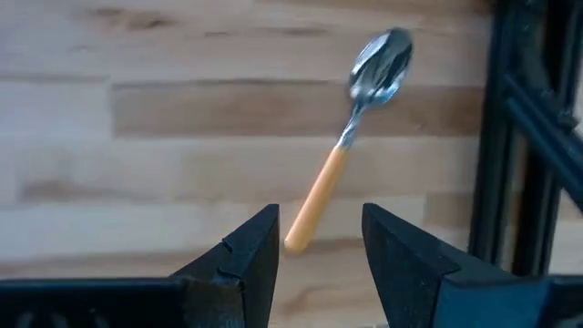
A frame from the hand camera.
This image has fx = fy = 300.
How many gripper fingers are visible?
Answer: Two fingers.
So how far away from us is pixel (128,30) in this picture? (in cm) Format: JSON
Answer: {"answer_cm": 20.5}
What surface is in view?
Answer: It is a light wooden surface made of planks or strips.
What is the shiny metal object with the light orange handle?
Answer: It is a spoon.
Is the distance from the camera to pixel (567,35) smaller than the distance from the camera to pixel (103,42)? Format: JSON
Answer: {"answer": false}
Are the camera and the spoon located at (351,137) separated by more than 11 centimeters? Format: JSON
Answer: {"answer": true}
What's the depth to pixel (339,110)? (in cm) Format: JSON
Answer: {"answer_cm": 24.5}
